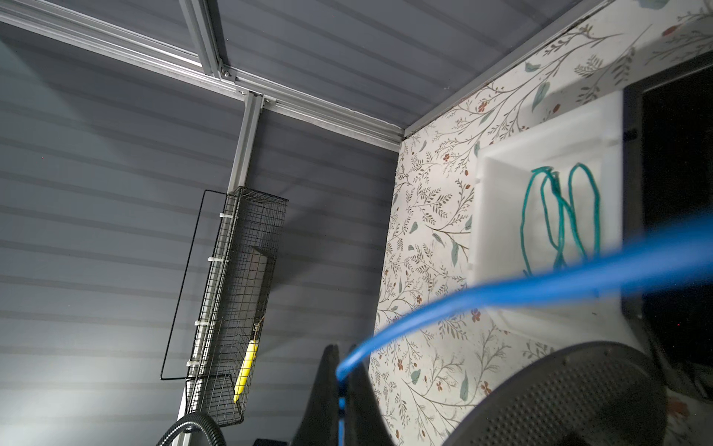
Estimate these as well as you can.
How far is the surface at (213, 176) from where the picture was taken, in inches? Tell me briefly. Its depth is about 22.0 inches.
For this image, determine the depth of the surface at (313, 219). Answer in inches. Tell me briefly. That's 24.6 inches.
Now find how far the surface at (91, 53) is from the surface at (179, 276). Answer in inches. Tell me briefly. 18.0 inches or so.
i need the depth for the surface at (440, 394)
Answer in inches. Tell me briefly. It's roughly 14.7 inches from the lens.
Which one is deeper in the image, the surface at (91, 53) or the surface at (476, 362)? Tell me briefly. The surface at (91, 53), by depth.
